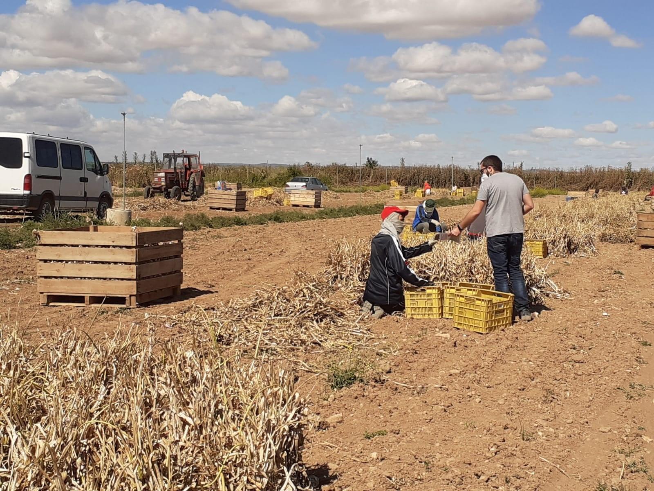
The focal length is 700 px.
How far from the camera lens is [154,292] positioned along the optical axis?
26.7 ft

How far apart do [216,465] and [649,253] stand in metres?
12.9

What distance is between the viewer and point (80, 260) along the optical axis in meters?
7.81

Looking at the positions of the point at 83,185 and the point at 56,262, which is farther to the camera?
the point at 83,185

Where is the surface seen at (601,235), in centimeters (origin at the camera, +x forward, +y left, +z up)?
(1573, -618, 23)

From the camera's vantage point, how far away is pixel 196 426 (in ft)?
9.57

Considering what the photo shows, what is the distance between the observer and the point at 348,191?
149 feet

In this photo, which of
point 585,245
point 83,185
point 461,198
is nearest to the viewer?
point 585,245

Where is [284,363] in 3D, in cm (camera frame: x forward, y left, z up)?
(522, 32, -88)

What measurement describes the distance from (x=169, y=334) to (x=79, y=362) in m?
3.09

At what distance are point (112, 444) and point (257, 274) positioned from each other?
7548 millimetres

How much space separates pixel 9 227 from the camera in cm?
1496

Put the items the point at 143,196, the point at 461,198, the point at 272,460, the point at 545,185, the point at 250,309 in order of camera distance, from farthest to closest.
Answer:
the point at 545,185, the point at 461,198, the point at 143,196, the point at 250,309, the point at 272,460

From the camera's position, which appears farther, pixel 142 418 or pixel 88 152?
pixel 88 152

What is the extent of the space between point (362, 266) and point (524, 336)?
259cm

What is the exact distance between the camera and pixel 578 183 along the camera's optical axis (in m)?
57.4

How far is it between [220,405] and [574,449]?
246cm

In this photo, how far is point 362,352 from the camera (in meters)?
6.30

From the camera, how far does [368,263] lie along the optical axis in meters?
9.03

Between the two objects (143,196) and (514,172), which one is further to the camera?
(514,172)

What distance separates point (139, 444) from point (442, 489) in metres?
1.82

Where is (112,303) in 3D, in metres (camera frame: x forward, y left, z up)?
(7.88, 2.42, -0.66)

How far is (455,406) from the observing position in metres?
5.04
